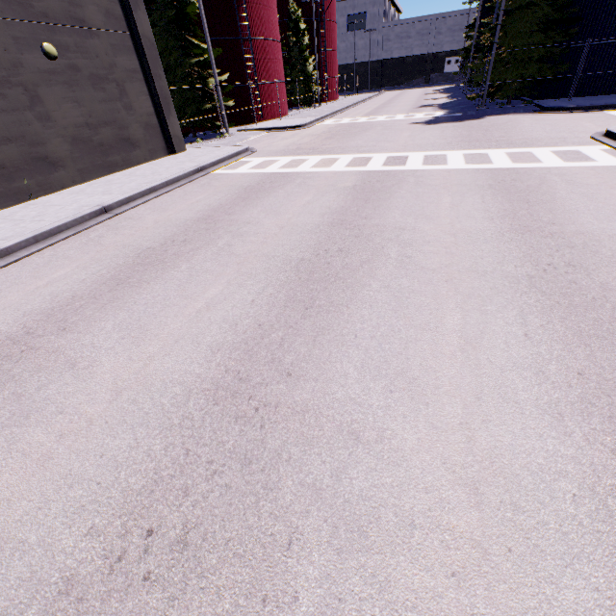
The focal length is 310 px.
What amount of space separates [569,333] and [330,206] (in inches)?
237

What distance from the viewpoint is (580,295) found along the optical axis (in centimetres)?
427

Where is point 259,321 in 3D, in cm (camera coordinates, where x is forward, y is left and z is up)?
(446, 70, -20)

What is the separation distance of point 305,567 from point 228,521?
682 mm

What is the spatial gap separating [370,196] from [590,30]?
80.8ft

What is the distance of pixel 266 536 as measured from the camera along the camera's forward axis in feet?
7.61

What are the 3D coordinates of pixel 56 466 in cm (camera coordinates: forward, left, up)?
(294, 240, -151)

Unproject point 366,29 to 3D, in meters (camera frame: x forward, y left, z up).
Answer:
(63.16, -11.94, 57.14)

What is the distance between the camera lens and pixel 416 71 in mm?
67562

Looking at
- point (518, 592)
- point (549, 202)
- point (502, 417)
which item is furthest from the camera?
point (549, 202)

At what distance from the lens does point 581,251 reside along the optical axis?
17.1ft

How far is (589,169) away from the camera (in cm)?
877

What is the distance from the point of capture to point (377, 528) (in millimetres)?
2295

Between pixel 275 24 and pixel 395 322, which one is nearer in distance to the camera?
pixel 395 322

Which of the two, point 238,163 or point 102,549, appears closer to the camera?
point 102,549

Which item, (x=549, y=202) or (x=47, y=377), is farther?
(x=549, y=202)

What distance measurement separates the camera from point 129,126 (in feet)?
46.2

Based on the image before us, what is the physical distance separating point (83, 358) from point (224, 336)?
191 centimetres

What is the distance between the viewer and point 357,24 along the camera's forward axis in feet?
208

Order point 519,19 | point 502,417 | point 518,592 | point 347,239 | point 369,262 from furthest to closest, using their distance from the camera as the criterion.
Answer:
point 519,19 → point 347,239 → point 369,262 → point 502,417 → point 518,592

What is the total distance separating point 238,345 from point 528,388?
3.34 metres

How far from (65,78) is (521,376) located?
1674 centimetres

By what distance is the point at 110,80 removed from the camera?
13.0 metres
